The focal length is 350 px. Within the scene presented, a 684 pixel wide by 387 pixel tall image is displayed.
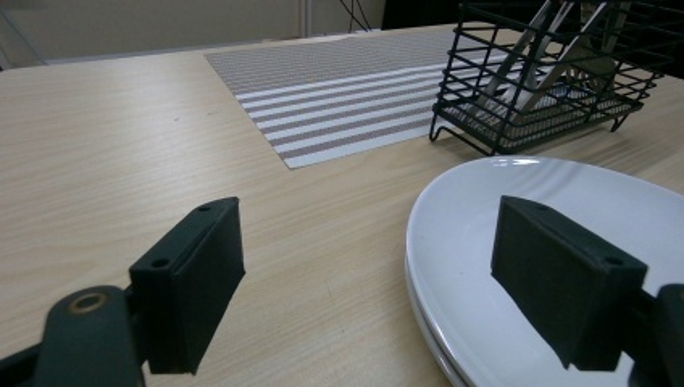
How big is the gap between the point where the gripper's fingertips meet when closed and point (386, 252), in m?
0.099

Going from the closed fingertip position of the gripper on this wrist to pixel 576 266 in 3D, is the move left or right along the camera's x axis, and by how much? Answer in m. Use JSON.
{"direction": "right", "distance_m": 0.038}

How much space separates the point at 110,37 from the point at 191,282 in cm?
166.1

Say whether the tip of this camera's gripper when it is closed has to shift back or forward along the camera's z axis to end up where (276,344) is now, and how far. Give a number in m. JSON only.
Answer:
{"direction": "forward", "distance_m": 0.046}

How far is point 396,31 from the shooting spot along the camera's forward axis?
618 mm

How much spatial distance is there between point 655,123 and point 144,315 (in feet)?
1.633

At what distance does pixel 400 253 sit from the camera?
20.8cm

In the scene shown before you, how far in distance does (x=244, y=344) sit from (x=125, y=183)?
158mm

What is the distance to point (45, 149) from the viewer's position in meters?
0.271

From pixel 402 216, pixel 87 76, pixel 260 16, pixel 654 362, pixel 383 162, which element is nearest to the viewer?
pixel 654 362

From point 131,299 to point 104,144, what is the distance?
0.893 feet

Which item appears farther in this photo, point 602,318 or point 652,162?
point 652,162

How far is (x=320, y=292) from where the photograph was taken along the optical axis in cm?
18.3

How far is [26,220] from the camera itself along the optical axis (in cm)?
21.1

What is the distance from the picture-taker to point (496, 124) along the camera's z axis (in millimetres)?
275

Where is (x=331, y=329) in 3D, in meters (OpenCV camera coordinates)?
(-0.005, 0.065, 0.167)

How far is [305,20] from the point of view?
1686mm

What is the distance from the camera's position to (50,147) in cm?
27.3

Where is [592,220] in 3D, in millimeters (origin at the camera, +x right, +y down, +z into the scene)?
(164, 17, 226)

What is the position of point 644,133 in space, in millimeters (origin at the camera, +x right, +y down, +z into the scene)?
(310, -63, 354)

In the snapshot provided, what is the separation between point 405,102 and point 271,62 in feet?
0.634

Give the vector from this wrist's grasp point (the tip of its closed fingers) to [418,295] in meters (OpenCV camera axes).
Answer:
(0.024, 0.037, 0.037)

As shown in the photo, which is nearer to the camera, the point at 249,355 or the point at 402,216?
the point at 249,355

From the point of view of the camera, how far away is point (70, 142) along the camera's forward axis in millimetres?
280

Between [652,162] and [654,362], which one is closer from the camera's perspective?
[654,362]

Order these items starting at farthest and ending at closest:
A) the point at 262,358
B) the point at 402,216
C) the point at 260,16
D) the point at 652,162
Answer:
the point at 260,16
the point at 652,162
the point at 402,216
the point at 262,358
